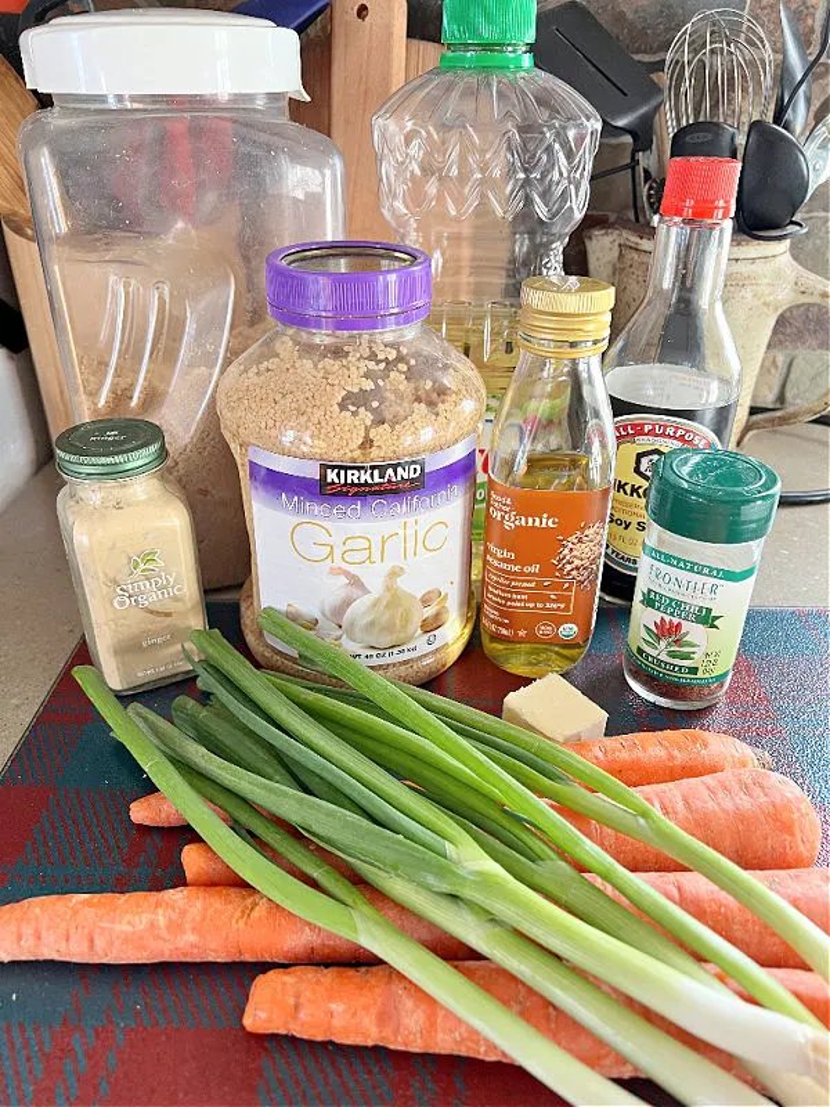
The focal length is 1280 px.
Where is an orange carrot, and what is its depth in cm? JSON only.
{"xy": [601, 753], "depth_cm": 49.9}
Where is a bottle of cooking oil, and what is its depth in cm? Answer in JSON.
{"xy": [548, 482], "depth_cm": 54.4}
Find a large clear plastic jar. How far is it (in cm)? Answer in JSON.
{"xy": [170, 220], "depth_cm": 54.4}
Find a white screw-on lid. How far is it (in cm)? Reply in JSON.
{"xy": [162, 56], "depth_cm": 49.1}
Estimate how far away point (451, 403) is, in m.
0.510
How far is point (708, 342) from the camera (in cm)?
57.6
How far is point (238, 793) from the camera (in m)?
0.455
